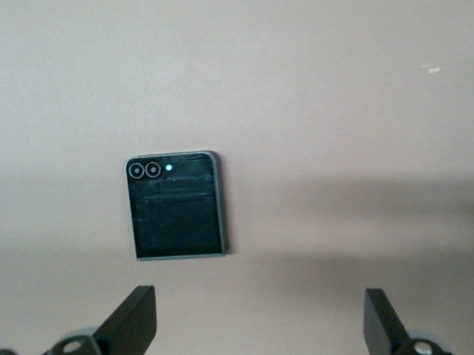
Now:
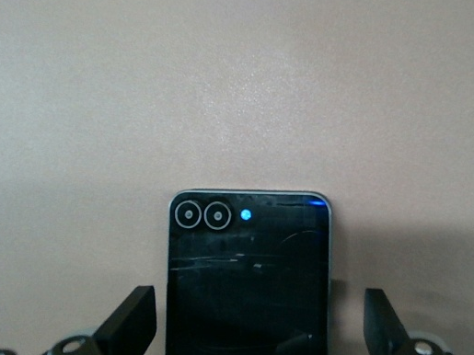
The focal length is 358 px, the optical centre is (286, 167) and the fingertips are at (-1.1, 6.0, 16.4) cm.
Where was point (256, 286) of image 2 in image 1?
[179, 206]
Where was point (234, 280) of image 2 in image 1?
[167, 204]
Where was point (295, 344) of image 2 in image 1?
[205, 236]
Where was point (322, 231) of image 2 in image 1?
[210, 172]
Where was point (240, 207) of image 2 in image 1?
[165, 163]
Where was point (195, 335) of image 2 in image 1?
[150, 237]
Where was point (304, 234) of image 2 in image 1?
[201, 174]
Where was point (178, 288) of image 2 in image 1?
[137, 212]
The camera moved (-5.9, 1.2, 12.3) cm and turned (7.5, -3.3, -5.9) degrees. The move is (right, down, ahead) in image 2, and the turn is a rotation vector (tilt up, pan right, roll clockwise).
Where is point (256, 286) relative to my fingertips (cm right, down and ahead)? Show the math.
Same point in image 1: (179, 206)
Lens distortion: small
Without the rotation = (179, 206) rotated by (-7.5, 3.3, 5.9) degrees = (193, 243)
Parallax in x = 193 - 256 = -63 px
Pixels from centre = 193 - 286 = -93 px
Depth = (focal length · move right - pixels from centre · move ahead) / parallax = (358 · (-5.9) - (-93) · 12.3) / (-63) = (-2112.2 - (-1143.9)) / (-63) = -968.3 / (-63) = 15.4 cm
Right of the camera = (x - centre x) · depth / focal length = (256 - 286) · 15.4 / 358 = -1.3 cm
Down from the camera = (y - centre y) · depth / focal length = (286 - 167) · 15.4 / 358 = 5.1 cm
From the fingertips = (right, down, depth) - fingertips = (-1.3, 5.1, 15.4) - (-1.1, 6.0, 16.4) = (-0.2, -0.9, -1.0) cm
Between the fingers? yes
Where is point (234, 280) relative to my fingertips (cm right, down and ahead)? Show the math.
Same point in image 1: (167, 204)
Lens distortion: small
Without the rotation = (167, 204) rotated by (-7.5, 3.3, 5.9) degrees = (182, 240)
Parallax in x = 182 - 234 = -52 px
Pixels from centre = 182 - 286 = -104 px
Depth = (focal length · move right - pixels from centre · move ahead) / parallax = (358 · (-5.9) - (-104) · 12.3) / (-52) = (-2112.2 - (-1279.2)) / (-52) = -833 / (-52) = 16.0 cm
Right of the camera = (x - centre x) · depth / focal length = (234 - 286) · 16.0 / 358 = -2.3 cm
Down from the camera = (y - centre y) · depth / focal length = (280 - 167) · 16.0 / 358 = 5.1 cm
From the fingertips = (right, down, depth) - fingertips = (-2.3, 5.1, 16.0) - (-1.1, 6.0, 16.4) = (-1.2, -0.9, -0.4) cm
Between the fingers? yes
